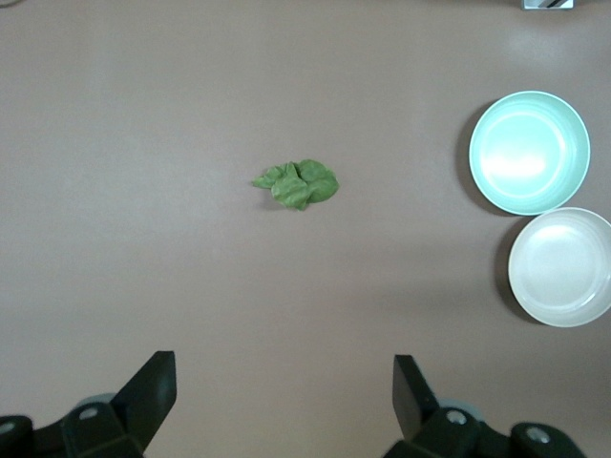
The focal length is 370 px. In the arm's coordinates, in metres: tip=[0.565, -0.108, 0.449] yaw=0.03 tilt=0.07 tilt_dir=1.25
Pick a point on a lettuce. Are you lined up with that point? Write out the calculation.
Lettuce: at (298, 185)
Going straight down, the gripper lands at: (296, 264)
Error right in the image: about 0.006 m
Error up in the image: about 0.126 m
Image right, in the arm's axes = (cos(yaw), sin(yaw)) = (cos(0.03), sin(0.03)) = (1.000, 0.030)
Image up, in the arm's axes = (-sin(yaw), cos(yaw)) = (-0.030, 1.000)
Move = error right * image right + error up * image up = 0.006 * (1.000, 0.030) + 0.126 * (-0.030, 1.000) = (0.002, 0.126) m
Target = tip + move = (0.565, -0.108) + (0.002, 0.126) = (0.567, 0.018) m
Length of the move = sqrt(0.002^2 + 0.126^2) = 0.126 m
Lined up (within 0.02 m)? 0.126 >= 0.02, so no
